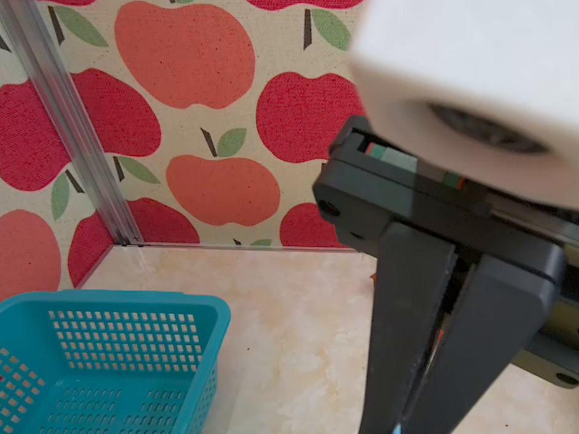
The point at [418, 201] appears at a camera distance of 100 millimeters.
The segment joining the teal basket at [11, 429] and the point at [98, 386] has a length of 82 millimeters.
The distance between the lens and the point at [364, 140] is 114 millimeters.
